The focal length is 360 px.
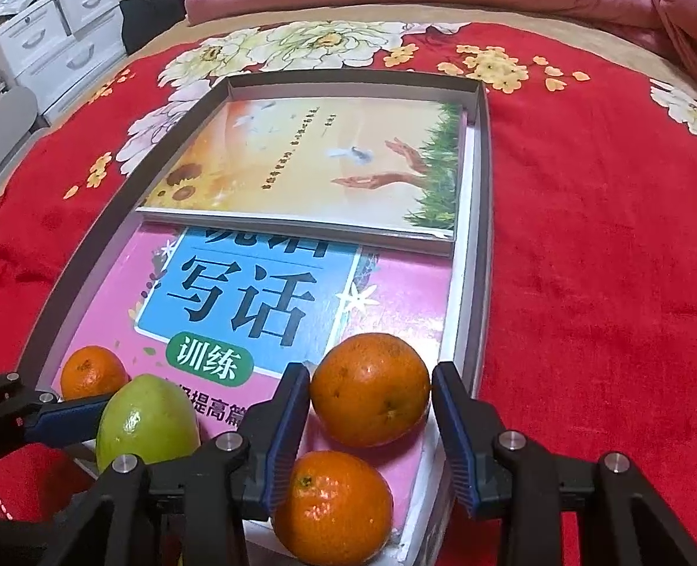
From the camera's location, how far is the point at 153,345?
0.558ft

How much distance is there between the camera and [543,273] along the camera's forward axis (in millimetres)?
158

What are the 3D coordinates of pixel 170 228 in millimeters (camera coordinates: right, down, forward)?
(-118, -35, 216)

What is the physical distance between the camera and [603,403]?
120 mm

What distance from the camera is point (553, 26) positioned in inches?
14.78

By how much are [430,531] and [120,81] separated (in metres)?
0.62

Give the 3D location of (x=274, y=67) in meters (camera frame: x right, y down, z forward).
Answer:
(-0.081, -0.225, 0.325)

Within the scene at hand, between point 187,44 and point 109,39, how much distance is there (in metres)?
1.12

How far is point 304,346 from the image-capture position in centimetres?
16.0

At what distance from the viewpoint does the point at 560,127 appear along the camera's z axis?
0.693ft

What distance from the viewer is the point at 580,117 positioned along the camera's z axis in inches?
8.37

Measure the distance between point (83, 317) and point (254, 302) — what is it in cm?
12.5

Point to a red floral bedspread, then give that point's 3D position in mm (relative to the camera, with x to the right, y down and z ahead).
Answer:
[643,280], at (154, -1, 143)

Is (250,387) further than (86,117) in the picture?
No

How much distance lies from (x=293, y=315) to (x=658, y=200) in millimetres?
235

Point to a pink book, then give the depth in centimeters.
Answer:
(284, 315), 17.0 centimeters

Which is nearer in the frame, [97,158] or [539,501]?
[539,501]

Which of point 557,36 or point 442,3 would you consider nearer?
point 557,36

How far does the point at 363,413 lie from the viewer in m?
0.11
